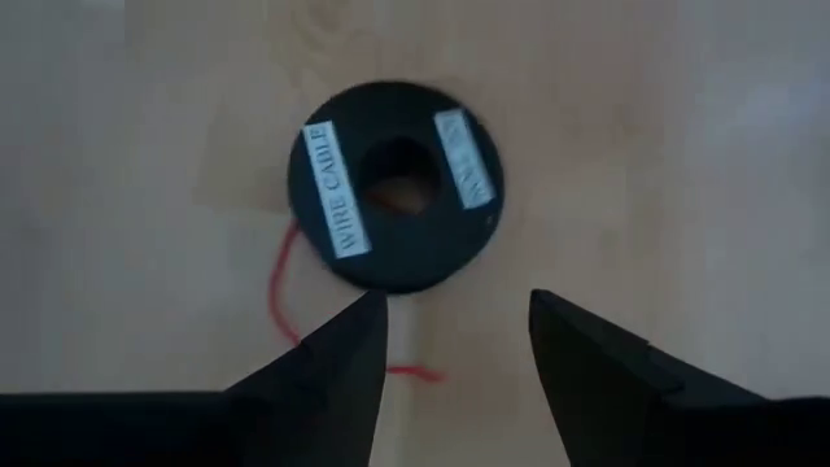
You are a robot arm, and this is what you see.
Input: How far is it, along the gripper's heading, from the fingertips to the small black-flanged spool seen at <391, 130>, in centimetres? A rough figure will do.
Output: around 4 centimetres
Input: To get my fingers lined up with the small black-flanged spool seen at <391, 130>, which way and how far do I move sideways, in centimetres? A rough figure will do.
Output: left by 2 centimetres
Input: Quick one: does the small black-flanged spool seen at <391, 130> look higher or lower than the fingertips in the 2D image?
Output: higher
